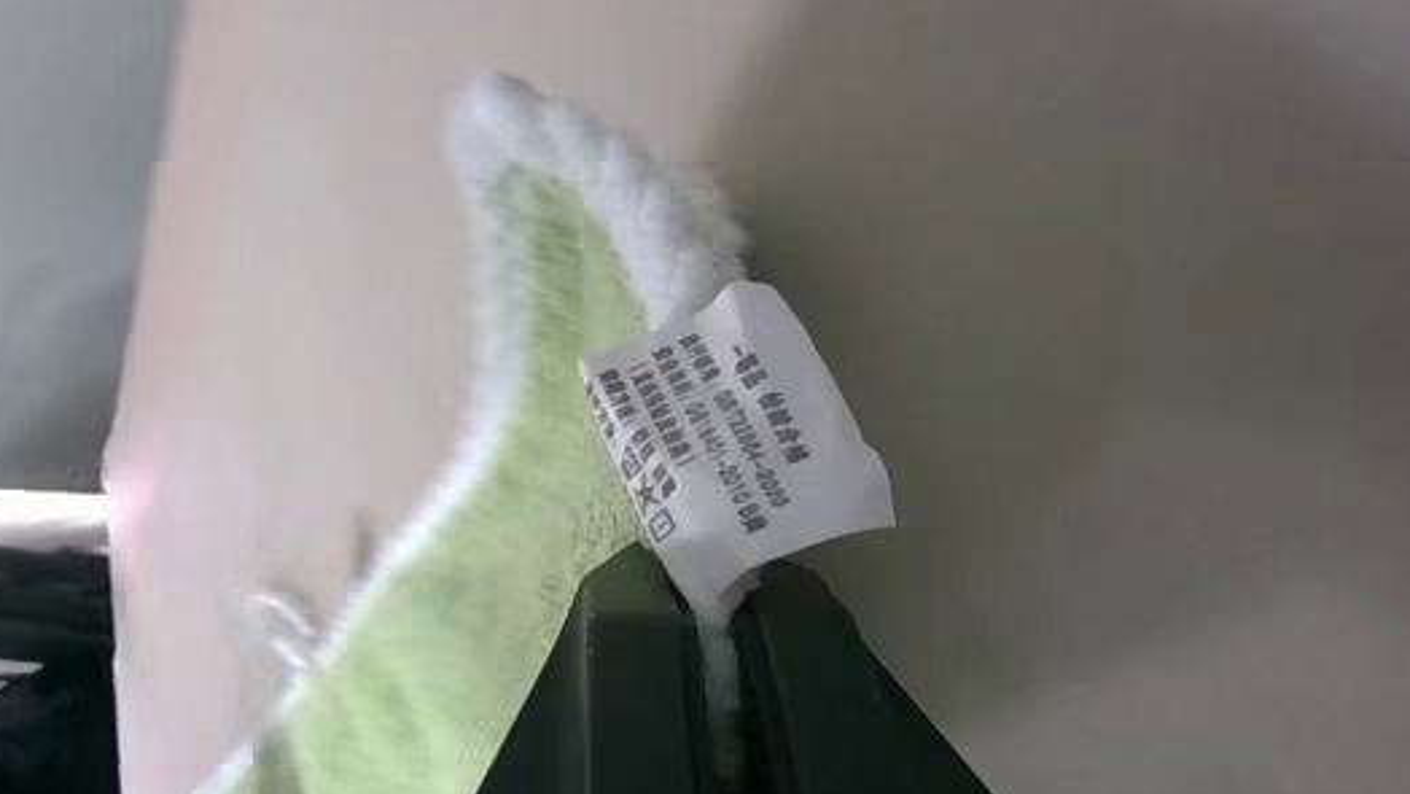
Does this frame include the printed label?

Yes.

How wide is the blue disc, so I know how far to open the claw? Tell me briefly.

The camera can't see the blue disc from here.

